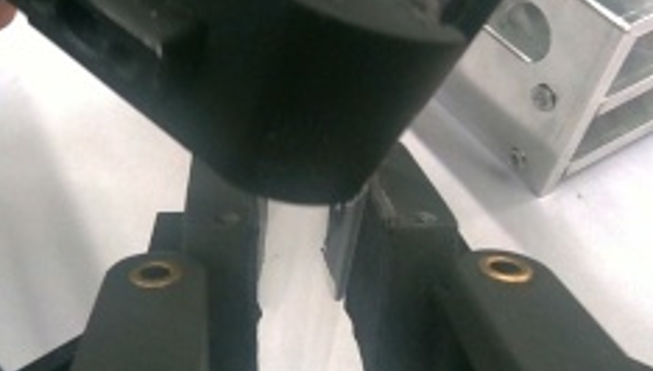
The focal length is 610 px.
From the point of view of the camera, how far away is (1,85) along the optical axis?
24.7 cm

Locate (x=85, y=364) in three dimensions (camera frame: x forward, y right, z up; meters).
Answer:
(0.058, -0.024, -0.018)

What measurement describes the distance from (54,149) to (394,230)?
0.187 m

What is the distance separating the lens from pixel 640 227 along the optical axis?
21.3cm

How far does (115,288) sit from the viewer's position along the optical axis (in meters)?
0.071

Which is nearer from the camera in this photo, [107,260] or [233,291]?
[233,291]

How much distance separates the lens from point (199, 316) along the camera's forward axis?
0.218 ft

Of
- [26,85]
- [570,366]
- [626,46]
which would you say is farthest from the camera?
[26,85]

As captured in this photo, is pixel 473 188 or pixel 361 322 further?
pixel 473 188

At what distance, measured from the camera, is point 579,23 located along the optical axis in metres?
0.174

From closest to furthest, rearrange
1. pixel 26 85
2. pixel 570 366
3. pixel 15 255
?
pixel 570 366, pixel 15 255, pixel 26 85

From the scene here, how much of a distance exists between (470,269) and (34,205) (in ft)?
0.593

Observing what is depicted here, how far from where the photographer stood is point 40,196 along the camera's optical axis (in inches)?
8.36

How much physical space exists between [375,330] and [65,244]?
15.0 cm

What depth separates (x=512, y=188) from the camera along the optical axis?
0.726ft

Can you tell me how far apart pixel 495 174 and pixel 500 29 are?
5.1 centimetres

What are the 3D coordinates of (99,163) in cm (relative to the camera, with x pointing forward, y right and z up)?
(22.3, -8.7, 0.9)

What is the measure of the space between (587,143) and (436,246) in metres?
0.153

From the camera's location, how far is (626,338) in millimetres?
189

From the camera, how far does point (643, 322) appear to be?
19.2cm

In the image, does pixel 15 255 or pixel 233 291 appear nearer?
pixel 233 291

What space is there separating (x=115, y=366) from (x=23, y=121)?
0.684ft

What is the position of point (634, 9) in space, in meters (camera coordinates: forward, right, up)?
(0.167, 0.078, 0.045)
